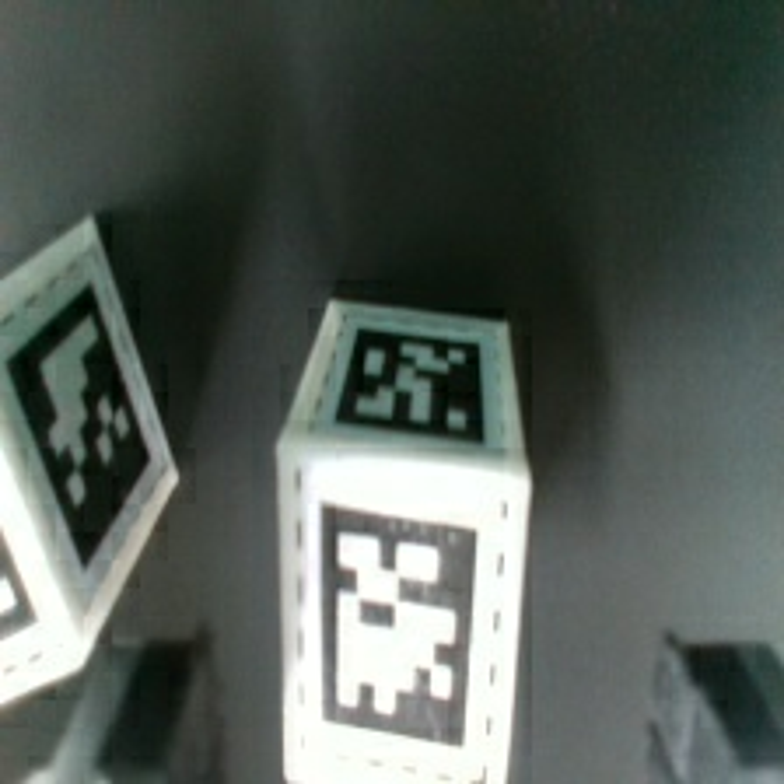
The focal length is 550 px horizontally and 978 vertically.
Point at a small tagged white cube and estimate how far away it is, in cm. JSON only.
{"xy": [404, 481], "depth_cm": 6.8}
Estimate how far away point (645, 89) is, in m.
0.08
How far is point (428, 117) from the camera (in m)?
0.09
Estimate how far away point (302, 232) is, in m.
0.09
